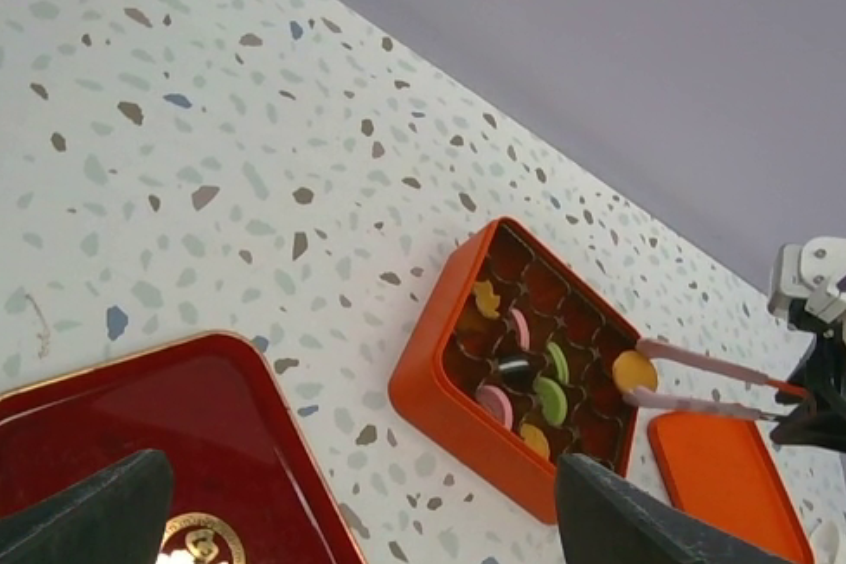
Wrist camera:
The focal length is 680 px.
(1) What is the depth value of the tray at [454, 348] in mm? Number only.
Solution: 484
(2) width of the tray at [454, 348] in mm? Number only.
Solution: 195
